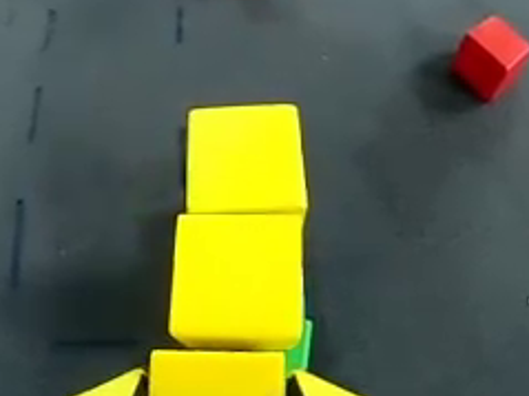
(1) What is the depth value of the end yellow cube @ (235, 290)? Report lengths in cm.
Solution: 10.4 cm
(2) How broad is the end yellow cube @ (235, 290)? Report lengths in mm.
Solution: 29 mm
